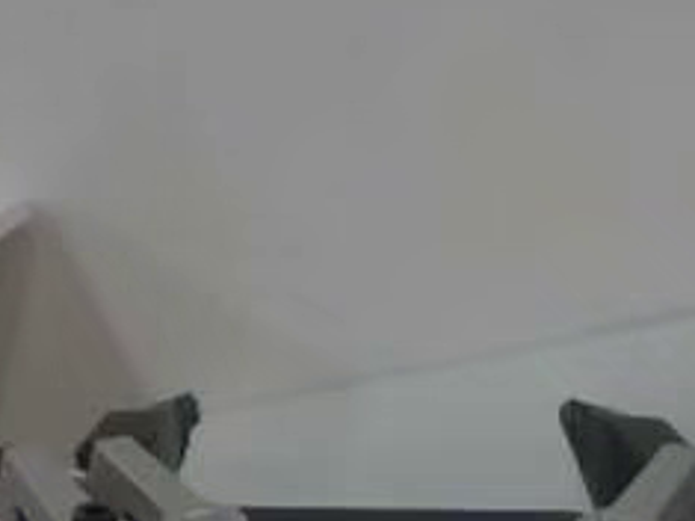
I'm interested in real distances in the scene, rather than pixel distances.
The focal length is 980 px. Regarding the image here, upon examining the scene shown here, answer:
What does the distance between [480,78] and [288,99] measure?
0.142m

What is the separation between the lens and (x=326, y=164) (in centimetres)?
72.7

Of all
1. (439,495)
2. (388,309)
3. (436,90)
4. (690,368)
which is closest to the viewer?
(439,495)

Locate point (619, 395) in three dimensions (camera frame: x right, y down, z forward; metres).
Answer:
(0.177, 0.087, 0.642)

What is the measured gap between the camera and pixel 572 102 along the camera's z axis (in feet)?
2.269

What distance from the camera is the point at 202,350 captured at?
2.583 ft

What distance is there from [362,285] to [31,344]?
0.279m

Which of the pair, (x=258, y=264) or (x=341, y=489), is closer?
(x=341, y=489)

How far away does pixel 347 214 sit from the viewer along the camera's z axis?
0.737 meters

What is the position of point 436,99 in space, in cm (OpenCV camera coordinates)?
(6.5, -11.8, 70.3)

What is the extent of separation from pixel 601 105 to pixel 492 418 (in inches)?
9.20

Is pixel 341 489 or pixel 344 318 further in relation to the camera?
pixel 344 318

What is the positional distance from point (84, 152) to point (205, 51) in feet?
0.413

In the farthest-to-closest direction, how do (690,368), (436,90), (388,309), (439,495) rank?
(388,309)
(436,90)
(690,368)
(439,495)

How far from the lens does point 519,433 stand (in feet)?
2.080

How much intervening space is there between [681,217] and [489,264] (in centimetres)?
14.4

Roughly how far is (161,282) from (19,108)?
0.174 meters

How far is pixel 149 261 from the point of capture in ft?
2.523

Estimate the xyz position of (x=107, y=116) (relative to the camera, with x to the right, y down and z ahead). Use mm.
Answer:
(-182, -110, 736)

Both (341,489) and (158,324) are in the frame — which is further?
(158,324)

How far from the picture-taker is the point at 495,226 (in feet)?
2.383

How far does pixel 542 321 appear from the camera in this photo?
744mm

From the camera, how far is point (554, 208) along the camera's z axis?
717 mm
